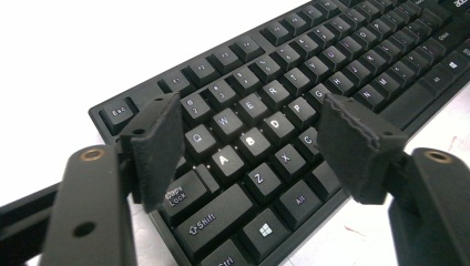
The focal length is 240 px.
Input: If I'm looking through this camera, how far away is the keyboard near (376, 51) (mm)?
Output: 179 mm
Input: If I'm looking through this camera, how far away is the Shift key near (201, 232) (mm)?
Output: 112 mm
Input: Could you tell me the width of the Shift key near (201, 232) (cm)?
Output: 1.7 cm
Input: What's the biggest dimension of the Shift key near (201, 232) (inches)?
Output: 1.5 in
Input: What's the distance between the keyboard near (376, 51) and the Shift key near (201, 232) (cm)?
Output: 17.5 cm
